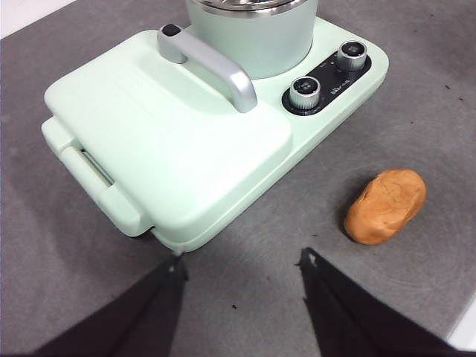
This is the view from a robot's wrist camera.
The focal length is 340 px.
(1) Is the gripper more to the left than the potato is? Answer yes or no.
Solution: yes
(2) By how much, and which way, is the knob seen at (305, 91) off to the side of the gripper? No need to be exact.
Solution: To line the gripper up with the knob seen at (305, 91), it needs to move 7 cm to the right.
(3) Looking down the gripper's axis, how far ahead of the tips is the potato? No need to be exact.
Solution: Along where the gripper points, the separation between its tips and the potato is 19 cm.
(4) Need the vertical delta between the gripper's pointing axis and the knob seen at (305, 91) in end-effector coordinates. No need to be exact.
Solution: In the end effector frame, the vertical misalignment between the approach axis and the knob seen at (305, 91) is 3 cm up.
